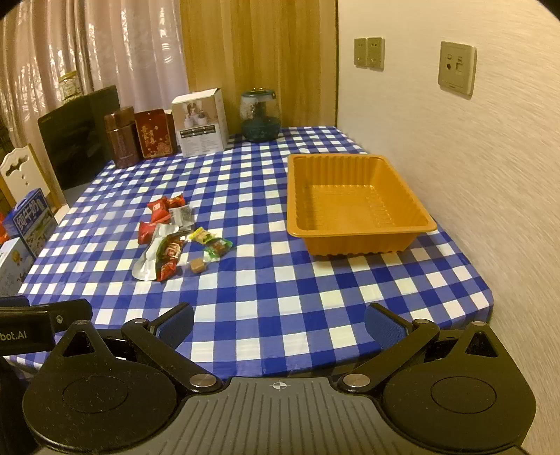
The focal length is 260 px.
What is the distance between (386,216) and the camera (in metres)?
0.46

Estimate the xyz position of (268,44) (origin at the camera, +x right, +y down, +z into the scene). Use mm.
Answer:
(-33, -641, 673)

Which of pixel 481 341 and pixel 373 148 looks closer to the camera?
pixel 481 341

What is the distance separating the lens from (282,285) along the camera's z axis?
35.5cm

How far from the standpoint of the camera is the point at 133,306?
33.4cm

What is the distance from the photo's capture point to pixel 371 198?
1.673 ft

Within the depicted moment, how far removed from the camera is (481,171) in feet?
1.00

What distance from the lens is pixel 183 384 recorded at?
54mm

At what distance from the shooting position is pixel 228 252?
41.0cm

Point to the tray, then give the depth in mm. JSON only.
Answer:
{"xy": [354, 203], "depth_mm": 500}

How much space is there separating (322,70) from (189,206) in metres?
0.66

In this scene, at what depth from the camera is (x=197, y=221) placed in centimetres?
48.8

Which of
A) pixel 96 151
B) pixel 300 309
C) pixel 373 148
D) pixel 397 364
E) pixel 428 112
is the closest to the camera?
pixel 397 364

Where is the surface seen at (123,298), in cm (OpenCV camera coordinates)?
(-23.9, 8.7, 34.5)

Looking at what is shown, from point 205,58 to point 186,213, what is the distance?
573mm

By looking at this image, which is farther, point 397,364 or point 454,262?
point 454,262

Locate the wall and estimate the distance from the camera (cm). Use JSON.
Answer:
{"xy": [490, 175], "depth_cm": 28.7}

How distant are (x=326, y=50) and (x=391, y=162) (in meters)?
0.48

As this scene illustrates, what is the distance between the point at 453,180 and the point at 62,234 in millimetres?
849
